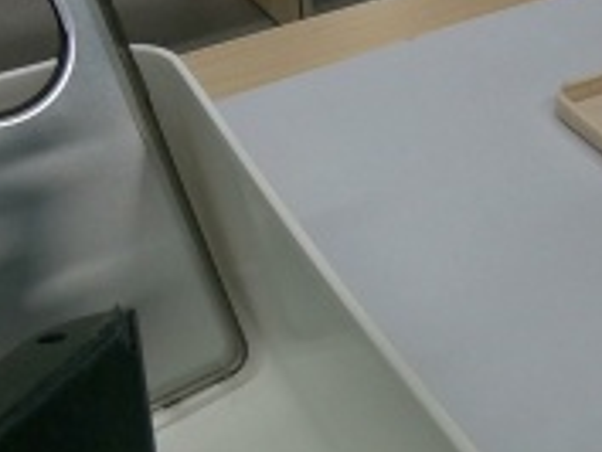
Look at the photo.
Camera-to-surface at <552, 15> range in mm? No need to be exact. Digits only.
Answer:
457
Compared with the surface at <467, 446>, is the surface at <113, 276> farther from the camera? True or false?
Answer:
true
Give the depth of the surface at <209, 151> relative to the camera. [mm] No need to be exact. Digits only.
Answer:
239
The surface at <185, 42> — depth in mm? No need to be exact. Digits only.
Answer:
1916
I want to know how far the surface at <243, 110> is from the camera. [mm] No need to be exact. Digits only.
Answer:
404
